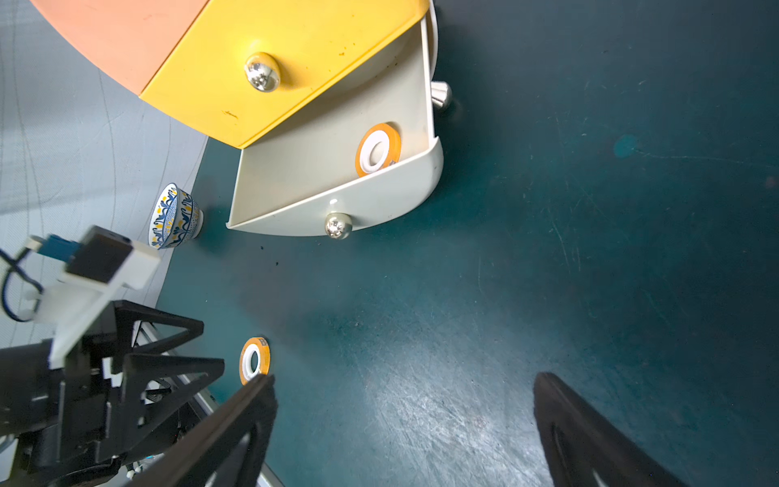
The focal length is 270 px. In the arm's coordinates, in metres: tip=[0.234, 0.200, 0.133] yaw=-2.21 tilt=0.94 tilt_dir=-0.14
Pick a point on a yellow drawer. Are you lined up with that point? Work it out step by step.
Yellow drawer: at (320, 37)
Where the gripper would land if lowered straight down: (497, 368)
Error right in the picture ≈ -0.061 m
Error up in the picture ≈ 0.195 m
Picture right, in the arm's axes = (cos(yaw), sin(yaw)) = (cos(-2.21), sin(-2.21)) = (-0.597, -0.803)
Picture up, in the arm's axes = (-sin(yaw), cos(yaw)) = (0.803, -0.597)
Move = error right × picture right + error up × picture up = -0.061 × (-0.597, -0.803) + 0.195 × (0.803, -0.597) = (0.193, -0.067) m
Target = tip + move = (0.234, 0.200) + (0.193, -0.067) = (0.427, 0.133) m
Distance to move = √(0.193² + (-0.067)²) = 0.204 m
Lined up (within 0.02 m)? 0.204 ≥ 0.02, so no
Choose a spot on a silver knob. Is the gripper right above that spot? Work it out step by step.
Silver knob: at (261, 66)
Where the gripper would land if lowered straight down: (497, 368)
Error right in the picture ≈ -0.101 m
Error up in the picture ≈ 0.180 m
Picture right, in the arm's axes = (cos(yaw), sin(yaw)) = (cos(-2.21), sin(-2.21)) = (-0.597, -0.803)
Picture up, in the arm's axes = (-sin(yaw), cos(yaw)) = (0.803, -0.597)
Move = error right × picture right + error up × picture up = -0.101 × (-0.597, -0.803) + 0.180 × (0.803, -0.597) = (0.205, -0.026) m
Target = tip + move = (0.234, 0.200) + (0.205, -0.026) = (0.439, 0.174) m
Distance to move = √(0.205² + (-0.026)²) = 0.207 m
Lined up (within 0.02 m)? 0.207 ≥ 0.02, so no
